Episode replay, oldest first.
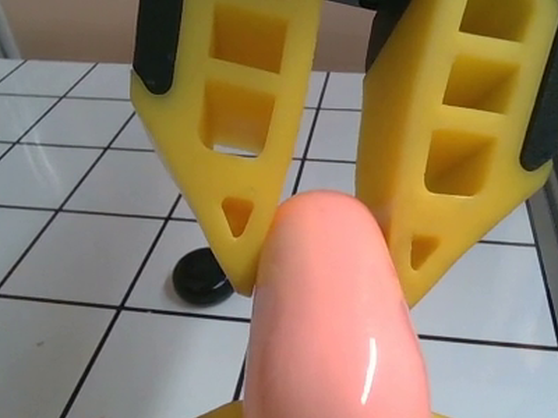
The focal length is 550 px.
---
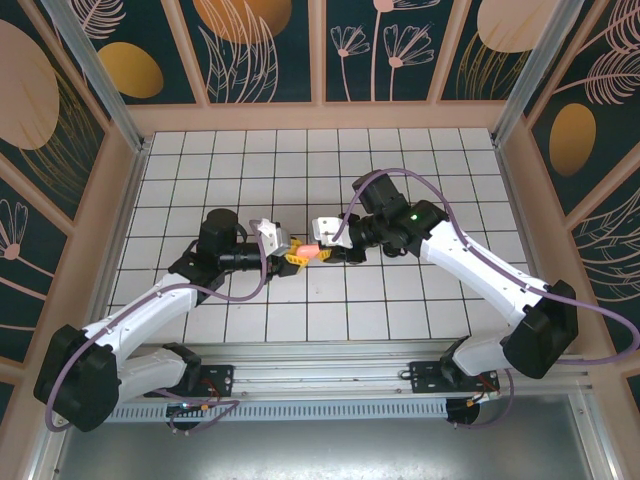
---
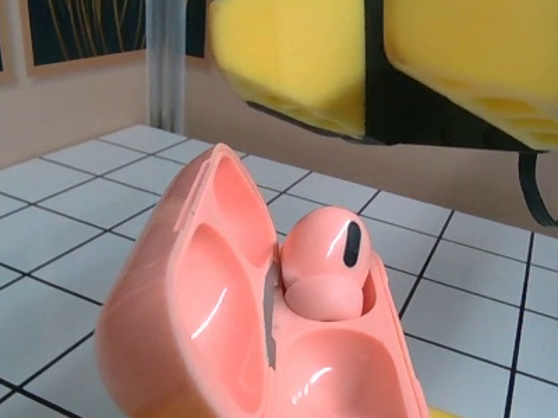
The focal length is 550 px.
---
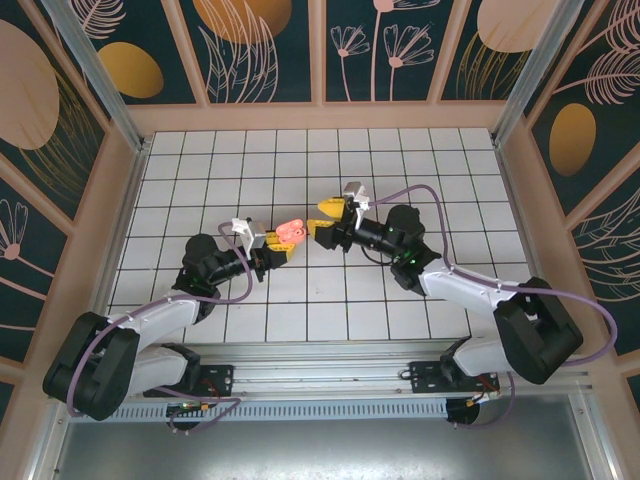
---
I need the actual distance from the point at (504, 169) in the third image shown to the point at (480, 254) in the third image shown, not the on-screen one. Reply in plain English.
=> roughly 6.8in
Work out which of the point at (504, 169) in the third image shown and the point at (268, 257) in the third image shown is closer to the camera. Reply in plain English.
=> Closer: the point at (268, 257) in the third image shown
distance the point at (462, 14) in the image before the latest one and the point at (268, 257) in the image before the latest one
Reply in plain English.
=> ~2.1in
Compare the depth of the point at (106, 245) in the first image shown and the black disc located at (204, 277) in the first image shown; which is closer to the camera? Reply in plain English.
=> Looks like the black disc located at (204, 277) in the first image shown.
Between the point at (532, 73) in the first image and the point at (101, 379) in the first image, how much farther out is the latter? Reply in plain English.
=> Approximately 10.4in.
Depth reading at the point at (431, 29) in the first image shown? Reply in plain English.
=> 3.3in, roughly.
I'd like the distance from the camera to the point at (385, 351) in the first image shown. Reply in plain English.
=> Somewhere near 2.4in.
